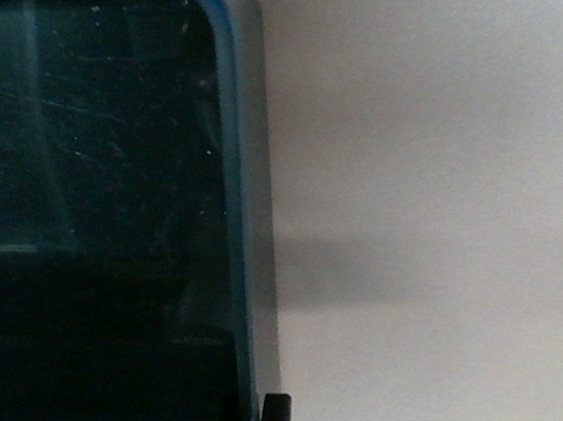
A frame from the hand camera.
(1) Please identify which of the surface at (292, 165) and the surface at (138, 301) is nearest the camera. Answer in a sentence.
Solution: Of the two, the surface at (292, 165) and the surface at (138, 301), the one nearest the camera is the surface at (292, 165).
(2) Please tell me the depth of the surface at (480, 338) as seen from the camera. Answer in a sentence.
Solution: The surface at (480, 338) lies at roughly 22.4 centimeters from the camera.
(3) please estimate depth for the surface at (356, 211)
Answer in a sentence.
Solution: Measured from the camera, the surface at (356, 211) is 20.6 centimeters away.
